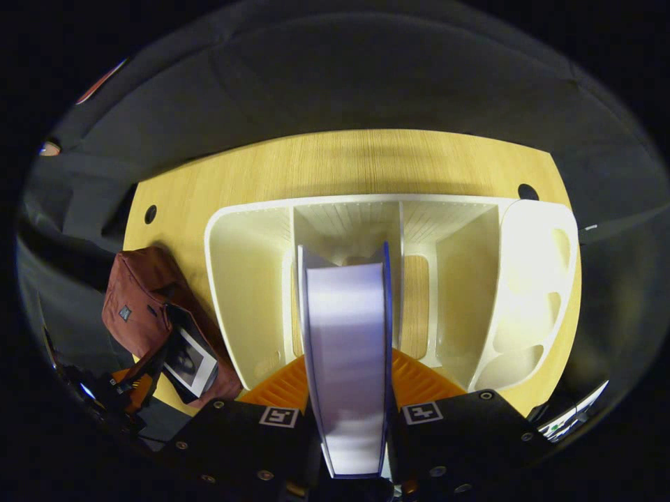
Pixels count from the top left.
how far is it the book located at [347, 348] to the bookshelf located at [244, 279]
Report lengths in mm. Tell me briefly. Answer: Roughly 190 mm in a straight line.
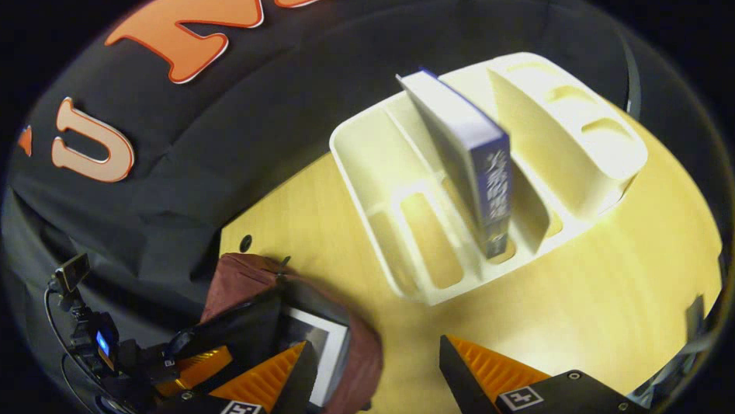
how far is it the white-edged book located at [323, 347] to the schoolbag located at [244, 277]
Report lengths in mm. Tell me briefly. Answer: Roughly 200 mm in a straight line.
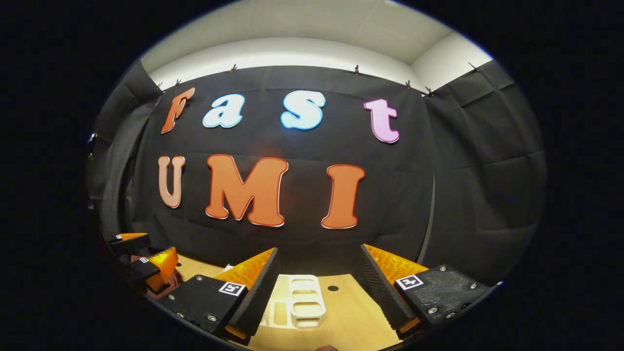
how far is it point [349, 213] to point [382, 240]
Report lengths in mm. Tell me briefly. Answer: Roughly 276 mm in a straight line.
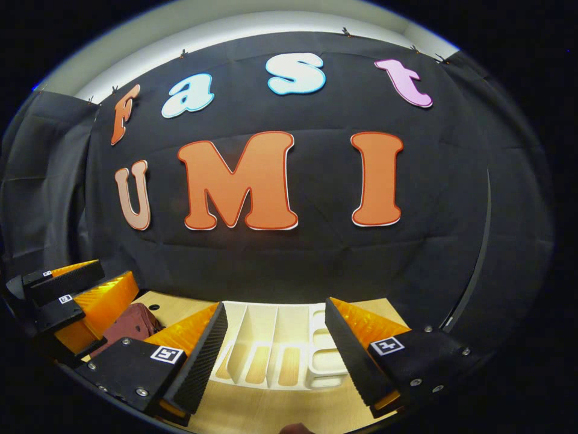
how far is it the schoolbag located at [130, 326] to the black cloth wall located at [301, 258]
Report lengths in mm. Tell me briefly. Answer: Roughly 621 mm in a straight line.
